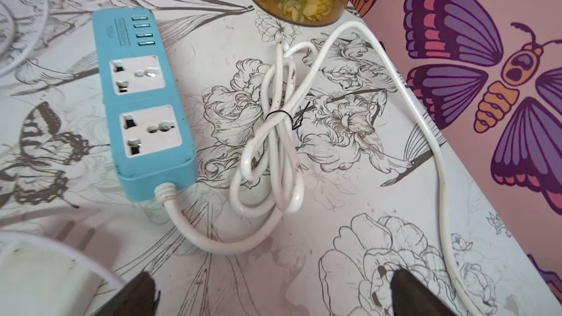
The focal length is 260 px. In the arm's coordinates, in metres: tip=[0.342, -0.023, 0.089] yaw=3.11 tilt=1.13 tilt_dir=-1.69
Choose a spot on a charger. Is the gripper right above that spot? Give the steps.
Charger: at (9, 305)
Where the gripper would land: (247, 313)
Error right in the image ~ -0.115 m
Error up in the image ~ -0.003 m
Image right, in the arm's axes = (cos(yaw), sin(yaw)) = (cos(3.11), sin(3.11)) = (-1.000, 0.032)
Image up, in the arm's axes = (-sin(yaw), cos(yaw)) = (-0.032, -1.000)
Move = error right * image right + error up * image up = -0.115 * (-1.000, 0.032) + (-0.003) * (-0.032, -1.000) = (0.115, -0.001) m
Target = tip + move = (0.342, -0.023) + (0.115, -0.001) = (0.457, -0.024) m
Distance to move = sqrt(0.115**2 + (-0.001)**2) = 0.115 m
Lined up (within 0.02 m)? 0.115 >= 0.02, so no
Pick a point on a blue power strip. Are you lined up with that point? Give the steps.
Blue power strip: at (146, 103)
Where the gripper would land: (247, 313)
Error right in the image ~ -0.085 m
Error up in the image ~ 0.111 m
Image right, in the arm's axes = (cos(yaw), sin(yaw)) = (cos(3.11), sin(3.11)) = (-1.000, 0.032)
Image up, in the arm's axes = (-sin(yaw), cos(yaw)) = (-0.032, -1.000)
Move = error right * image right + error up * image up = -0.085 * (-1.000, 0.032) + 0.111 * (-0.032, -1.000) = (0.081, -0.114) m
Target = tip + move = (0.342, -0.023) + (0.081, -0.114) = (0.423, -0.137) m
Distance to move = sqrt(0.081**2 + (-0.114)**2) = 0.140 m
Lined up (within 0.02 m)? 0.140 >= 0.02, so no
